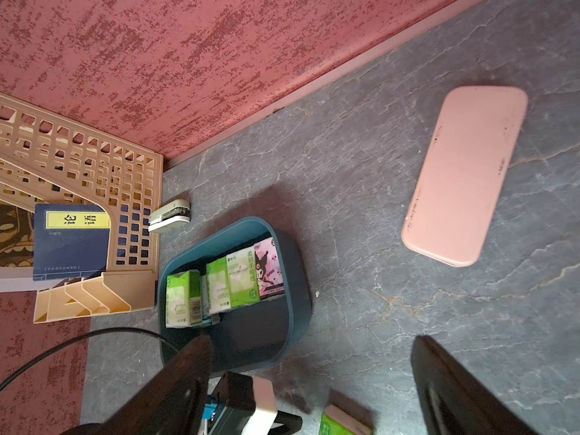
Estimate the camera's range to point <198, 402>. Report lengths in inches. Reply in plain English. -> It's 3.6 inches away.
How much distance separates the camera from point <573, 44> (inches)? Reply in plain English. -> Approximately 8.2 inches.
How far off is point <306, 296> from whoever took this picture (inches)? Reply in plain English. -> Roughly 12.6 inches from the viewpoint.
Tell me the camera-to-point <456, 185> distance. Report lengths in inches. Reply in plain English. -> Estimated at 8.7 inches.
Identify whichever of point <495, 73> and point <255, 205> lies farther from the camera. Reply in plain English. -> It's point <255, 205>.
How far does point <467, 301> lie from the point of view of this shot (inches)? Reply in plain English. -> Close to 9.0 inches.
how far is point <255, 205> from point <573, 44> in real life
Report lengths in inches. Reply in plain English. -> That's roughly 15.8 inches.
